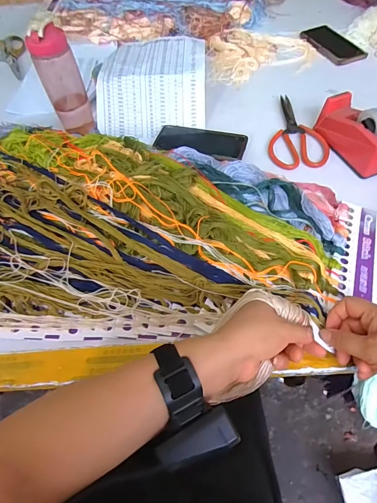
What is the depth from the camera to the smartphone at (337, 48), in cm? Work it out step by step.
Edges: (300, 34), (367, 55)
True span across the line of sight ≈ 16.6 cm
Apparent span = √((367 − 300)² + (55 − 34)²) = 70 px
Focal length ≈ 330 px
Depth = focal length × true span / apparent span = 330 × 16.6 / 70 = 78.3 cm
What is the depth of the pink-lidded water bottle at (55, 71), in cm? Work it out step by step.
Edges: (43, 28), (87, 133)
True span across the line of sight ≈ 20.7 cm
Apparent span = √((87 − 43)² + (133 − 28)²) = 114 px
Depth = focal length × true span / apparent span = 330 × 20.7 / 114 = 59.9 cm
